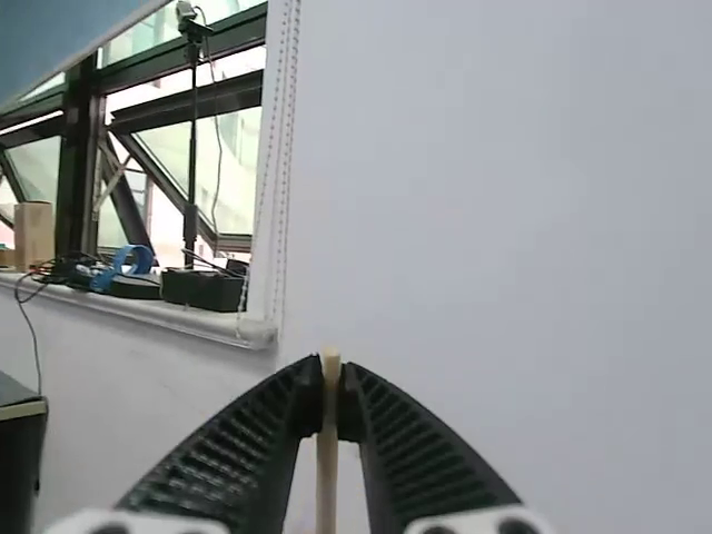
The spot at (408, 309) is how far from the camera?
a) 33.2 inches
b) 20.5 inches
b
Depth to the plain white wall at (501, 167), please.
a) 18.3 inches
b) 6.1 inches
c) 32.0 inches
d) 10.5 inches
a
Distance of the spot at (565, 436) from the lens?
a) 17.0 inches
b) 8.2 inches
c) 35.1 inches
d) 72.6 inches
a
I'd like to know how much farther the spot at (394, 167) is than the spot at (521, 132) from where the camera is.
a) 3.0 inches
b) 1.0 inches
c) 5.2 inches
d) 1.7 inches
a
